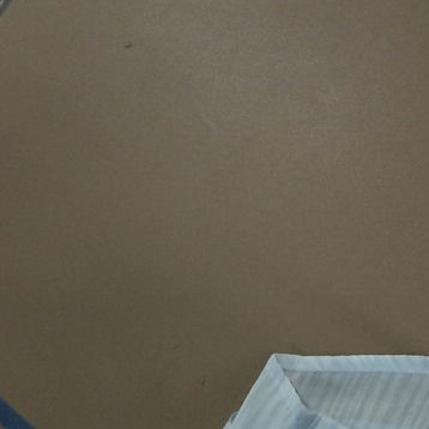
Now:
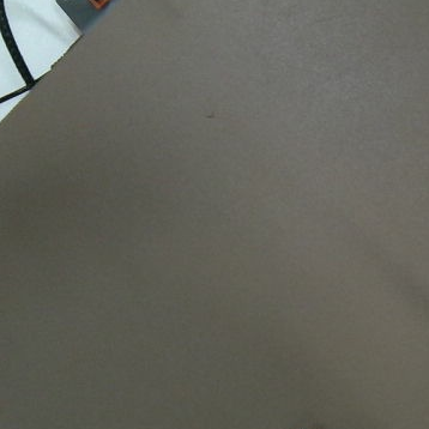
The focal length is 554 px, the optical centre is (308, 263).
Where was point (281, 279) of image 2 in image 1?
[218, 170]
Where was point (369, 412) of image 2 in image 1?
[318, 265]
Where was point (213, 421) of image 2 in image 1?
[180, 308]
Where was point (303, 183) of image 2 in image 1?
[222, 83]
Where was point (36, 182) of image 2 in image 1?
out of view
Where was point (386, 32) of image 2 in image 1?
out of view
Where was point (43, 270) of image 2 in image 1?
[6, 214]
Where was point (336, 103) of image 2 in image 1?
[238, 8]
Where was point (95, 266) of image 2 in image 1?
[51, 200]
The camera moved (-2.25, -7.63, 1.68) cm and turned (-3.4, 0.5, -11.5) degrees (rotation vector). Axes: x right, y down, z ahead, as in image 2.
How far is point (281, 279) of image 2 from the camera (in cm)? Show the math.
In image 1: (218, 170)
Lens distortion: small
With the camera's turn undone = (218, 170) rotated by (3.4, -0.5, 11.5) degrees = (236, 119)
Shift in y = 119 − 279 = -160 px
Pixels from centre = 119 − 263 = -144 px
Depth = (focal length × move down − pixels from centre × move ahead) ÷ shift = (554 × (-7.63) − (-144) × 1.68) ÷ (-160) = (-4227.02 − (-241.92)) ÷ (-160) = -3985.1 ÷ (-160) = 24.9 cm
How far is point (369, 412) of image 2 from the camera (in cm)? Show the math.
In image 1: (318, 265)
Lens distortion: small
With the camera's turn undone = (318, 265) rotated by (3.4, -0.5, 11.5) degrees = (316, 234)
Shift in y = 234 − 412 = -178 px
Pixels from centre = 234 − 263 = -29 px
Depth = (focal length × move down − pixels from centre × move ahead) ÷ shift = (554 × (-7.63) − (-29) × 1.68) ÷ (-178) = (-4227.02 − (-48.72)) ÷ (-178) = -4178.3 ÷ (-178) = 23.5 cm
